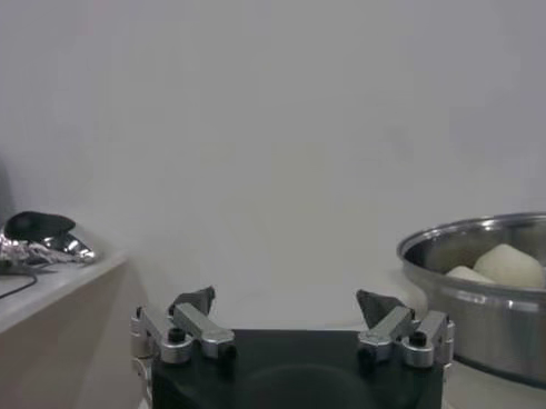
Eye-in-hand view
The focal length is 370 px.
[request] Depth reading at the surface at (136, 156), in cm? Round it. Number only.
[reply] 69
[request] In this image, is the surface at (63, 373) over 100cm away from the camera? Yes or no?
[reply] No.
[request] Determine whether the surface at (135, 272) is positioned at a distance of less than 90cm from the camera. Yes or no?
[reply] Yes.
[request] depth from camera for the surface at (28, 88)
(Unit: cm) Round it. Number only.
[reply] 70
[request] Guess how far the surface at (227, 217) is from the lens. (Unit: cm) Round it. Number only.
[reply] 69
